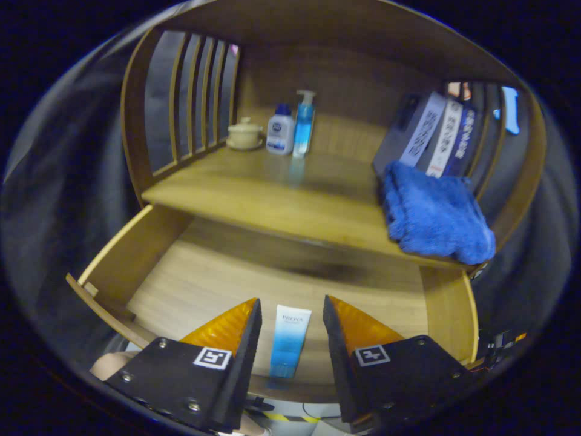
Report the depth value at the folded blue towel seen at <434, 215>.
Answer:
The depth is 19.1 cm.
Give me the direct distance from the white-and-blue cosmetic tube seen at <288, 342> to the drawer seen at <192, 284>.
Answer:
I'd say 16.9 cm.
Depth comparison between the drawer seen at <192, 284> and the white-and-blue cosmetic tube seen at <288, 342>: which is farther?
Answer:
The more distant is the drawer.
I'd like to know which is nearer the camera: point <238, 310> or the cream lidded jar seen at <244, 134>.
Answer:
That's point <238, 310>.
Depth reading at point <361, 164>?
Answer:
I'd say 46.6 cm.
